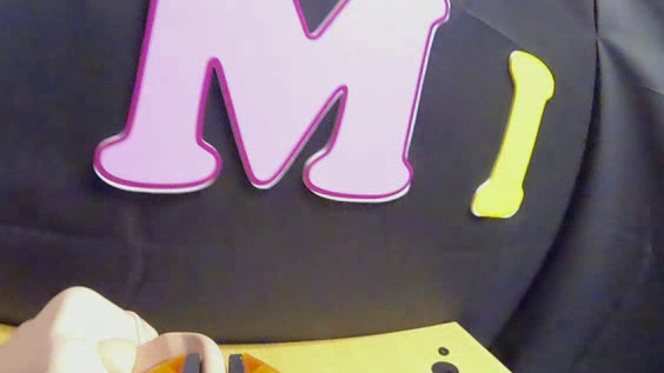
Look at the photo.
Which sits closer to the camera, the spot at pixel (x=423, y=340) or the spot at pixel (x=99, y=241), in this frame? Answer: The spot at pixel (x=99, y=241).
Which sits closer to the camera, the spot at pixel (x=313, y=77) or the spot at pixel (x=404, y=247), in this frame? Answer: The spot at pixel (x=313, y=77).
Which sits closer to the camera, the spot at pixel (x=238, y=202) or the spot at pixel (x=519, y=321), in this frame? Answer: The spot at pixel (x=238, y=202).
